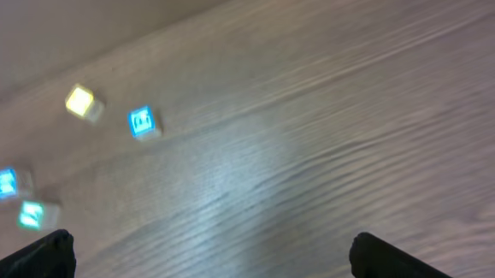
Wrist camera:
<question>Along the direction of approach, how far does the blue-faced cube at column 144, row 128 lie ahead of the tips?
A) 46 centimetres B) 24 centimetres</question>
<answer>B</answer>
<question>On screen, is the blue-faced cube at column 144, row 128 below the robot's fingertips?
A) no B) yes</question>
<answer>A</answer>
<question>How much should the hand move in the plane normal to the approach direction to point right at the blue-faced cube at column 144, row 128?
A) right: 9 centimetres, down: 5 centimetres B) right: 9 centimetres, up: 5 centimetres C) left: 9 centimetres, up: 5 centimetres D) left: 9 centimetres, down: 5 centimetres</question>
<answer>D</answer>
